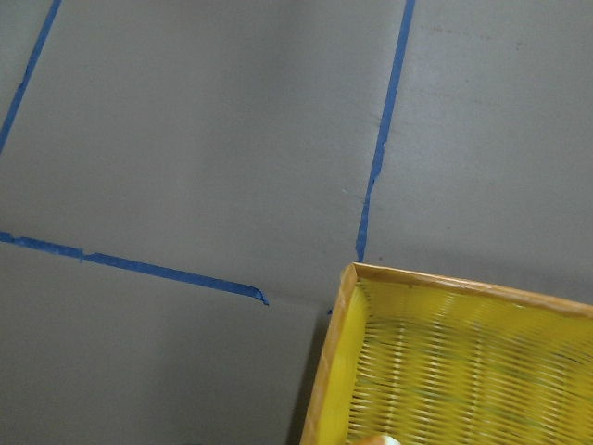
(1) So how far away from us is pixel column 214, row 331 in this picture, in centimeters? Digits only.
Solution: 40.9
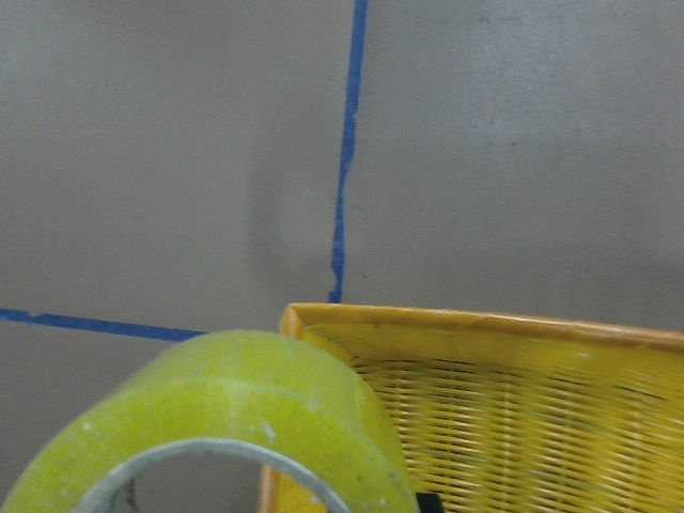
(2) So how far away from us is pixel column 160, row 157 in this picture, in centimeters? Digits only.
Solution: 40.5
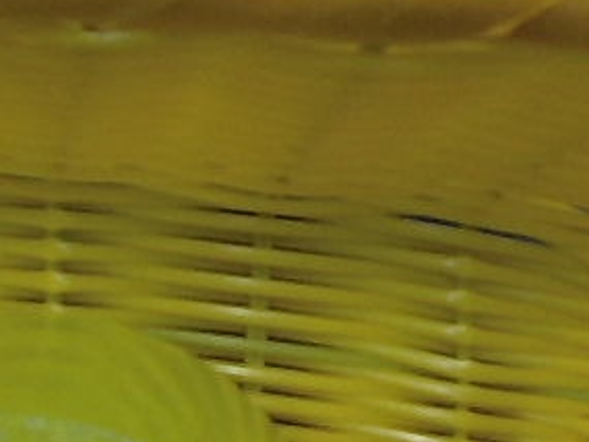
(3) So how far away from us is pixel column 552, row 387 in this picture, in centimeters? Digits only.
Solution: 18.5
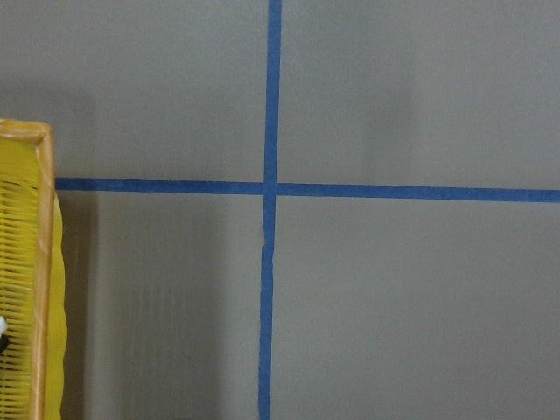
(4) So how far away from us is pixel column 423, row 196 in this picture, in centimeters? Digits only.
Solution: 32.1
